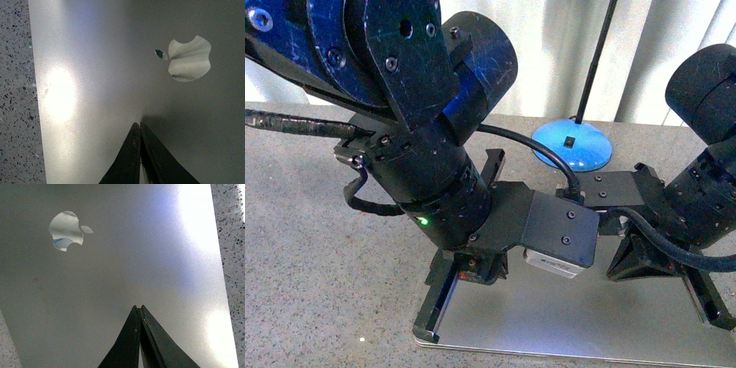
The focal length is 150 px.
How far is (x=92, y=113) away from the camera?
0.108 m

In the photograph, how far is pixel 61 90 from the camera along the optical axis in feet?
0.354

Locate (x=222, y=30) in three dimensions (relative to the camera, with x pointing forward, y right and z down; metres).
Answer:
(0.103, 0.068, -0.043)

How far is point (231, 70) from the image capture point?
0.106 metres

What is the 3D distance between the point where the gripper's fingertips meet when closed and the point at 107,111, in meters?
0.022

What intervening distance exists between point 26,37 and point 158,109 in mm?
109

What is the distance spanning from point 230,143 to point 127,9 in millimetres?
120

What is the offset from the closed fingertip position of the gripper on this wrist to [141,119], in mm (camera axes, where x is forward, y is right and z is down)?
(8, 6, -5)

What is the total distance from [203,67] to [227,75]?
0.059 feet

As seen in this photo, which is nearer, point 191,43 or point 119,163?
point 119,163

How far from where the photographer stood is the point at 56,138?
0.112m

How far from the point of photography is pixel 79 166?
113 mm

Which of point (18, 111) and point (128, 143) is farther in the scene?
point (18, 111)

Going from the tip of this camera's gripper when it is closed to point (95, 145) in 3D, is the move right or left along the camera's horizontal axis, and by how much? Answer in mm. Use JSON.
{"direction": "left", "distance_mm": 27}

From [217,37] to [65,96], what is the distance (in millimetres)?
113

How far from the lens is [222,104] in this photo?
0.355ft

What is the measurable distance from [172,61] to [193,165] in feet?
0.260

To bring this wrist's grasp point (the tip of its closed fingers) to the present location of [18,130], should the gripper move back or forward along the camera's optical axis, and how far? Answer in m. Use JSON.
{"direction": "forward", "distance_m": 0.022}

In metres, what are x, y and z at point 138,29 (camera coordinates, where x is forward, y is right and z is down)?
(0.102, 0.011, -0.043)

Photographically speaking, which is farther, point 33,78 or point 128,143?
point 33,78

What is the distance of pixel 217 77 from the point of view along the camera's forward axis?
4.18 inches

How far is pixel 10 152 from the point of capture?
12.6cm

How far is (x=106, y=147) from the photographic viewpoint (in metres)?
0.111

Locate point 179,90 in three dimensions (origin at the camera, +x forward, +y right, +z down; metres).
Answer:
(0.107, 0.040, -0.003)

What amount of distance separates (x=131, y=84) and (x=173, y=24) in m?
0.049
